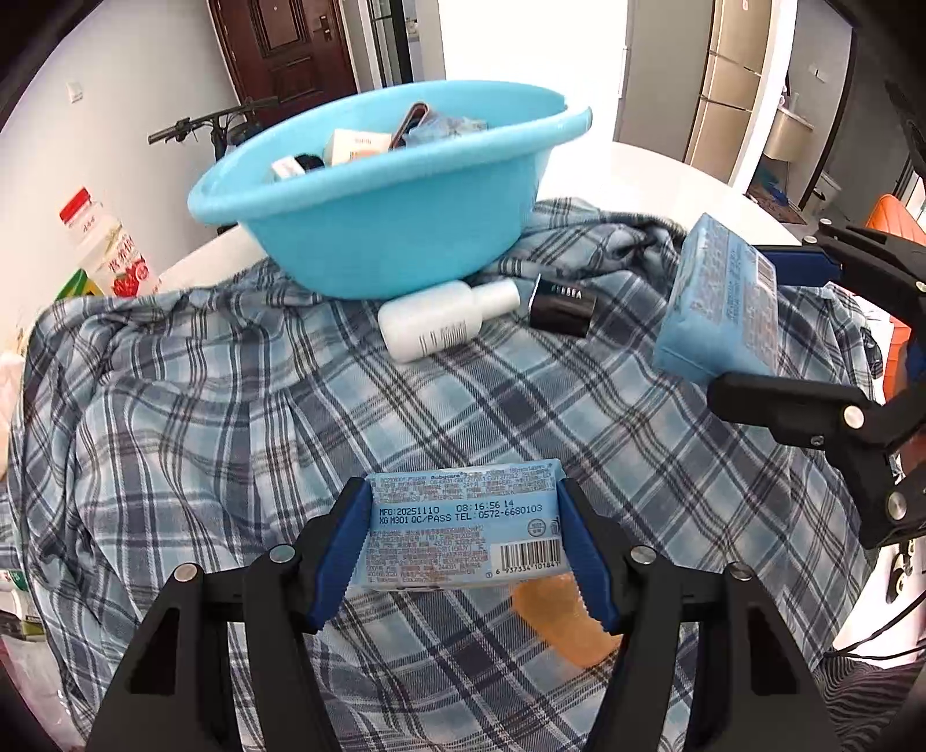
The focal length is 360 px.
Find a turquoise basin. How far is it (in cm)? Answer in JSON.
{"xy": [377, 249], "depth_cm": 18.5}
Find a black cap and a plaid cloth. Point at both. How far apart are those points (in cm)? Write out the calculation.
Black cap: at (562, 310), depth ≈ 21.3 cm
Plaid cloth: at (232, 405), depth ≈ 21.6 cm
Gap across the image ≈ 23.5 cm
Depth gap = 21.6 − 21.3 = 0.3 cm
Straight-line distance = √(gap across the image² + depth gap²) = √(23.5² + 0.3²) = 23.5 cm
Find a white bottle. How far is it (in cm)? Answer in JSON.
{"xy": [440, 324], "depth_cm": 20.6}
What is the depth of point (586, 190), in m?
0.329
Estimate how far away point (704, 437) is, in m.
0.191
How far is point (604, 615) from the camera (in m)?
0.063
